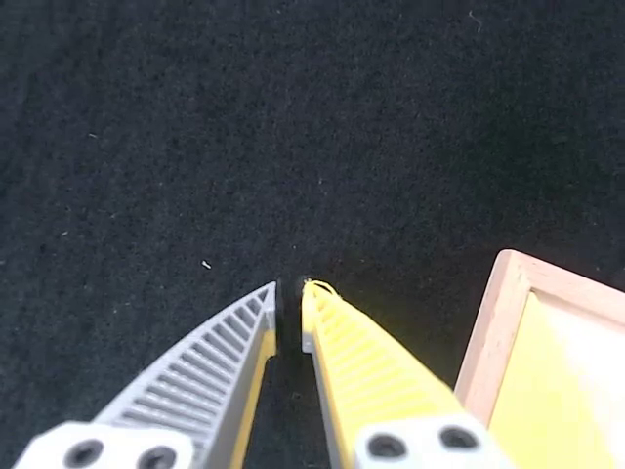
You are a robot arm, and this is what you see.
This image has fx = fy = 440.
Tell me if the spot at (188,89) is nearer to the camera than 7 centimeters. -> No.
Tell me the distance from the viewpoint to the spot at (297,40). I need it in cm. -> ~15 centimeters.
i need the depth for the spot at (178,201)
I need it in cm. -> ~14 centimeters.
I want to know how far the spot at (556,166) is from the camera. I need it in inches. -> ~6 inches.
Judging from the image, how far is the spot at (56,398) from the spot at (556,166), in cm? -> ~18 centimeters.
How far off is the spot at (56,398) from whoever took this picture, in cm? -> ~14 centimeters.
